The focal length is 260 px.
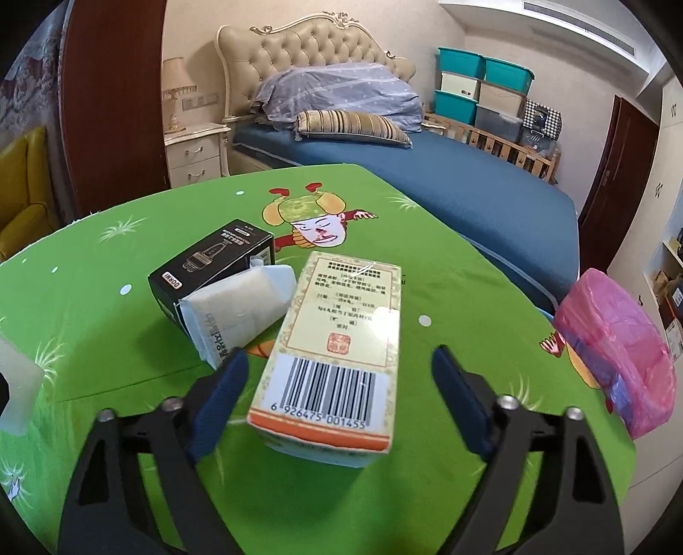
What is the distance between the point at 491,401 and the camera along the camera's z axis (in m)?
0.068

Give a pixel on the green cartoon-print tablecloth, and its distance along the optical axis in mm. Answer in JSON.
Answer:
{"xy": [427, 239], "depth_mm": 266}

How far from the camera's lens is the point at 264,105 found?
4.039 feet

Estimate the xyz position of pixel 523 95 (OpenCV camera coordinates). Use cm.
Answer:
(195.7, -199.8, 176.2)

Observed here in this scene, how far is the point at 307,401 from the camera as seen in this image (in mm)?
83

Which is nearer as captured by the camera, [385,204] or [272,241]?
[272,241]

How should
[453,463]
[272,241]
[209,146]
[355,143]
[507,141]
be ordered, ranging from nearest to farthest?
[453,463], [272,241], [355,143], [209,146], [507,141]

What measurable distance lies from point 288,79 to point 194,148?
659mm

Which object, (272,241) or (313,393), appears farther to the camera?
(272,241)

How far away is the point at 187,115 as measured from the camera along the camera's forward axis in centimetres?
125.3

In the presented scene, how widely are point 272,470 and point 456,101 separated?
11.490ft

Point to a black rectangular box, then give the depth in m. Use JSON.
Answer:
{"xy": [214, 261], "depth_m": 0.147}

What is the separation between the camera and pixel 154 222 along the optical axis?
0.248 m

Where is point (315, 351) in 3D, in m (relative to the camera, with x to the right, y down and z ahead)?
(-0.010, 0.027, 0.099)

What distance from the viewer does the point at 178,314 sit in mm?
127

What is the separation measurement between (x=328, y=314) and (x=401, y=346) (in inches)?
2.90

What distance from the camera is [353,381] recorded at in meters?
0.090

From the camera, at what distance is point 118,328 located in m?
0.141

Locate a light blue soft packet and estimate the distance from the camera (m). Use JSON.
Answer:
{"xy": [239, 316], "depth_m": 0.136}

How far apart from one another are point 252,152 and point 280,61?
2.540 feet

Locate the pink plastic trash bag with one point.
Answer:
(615, 346)
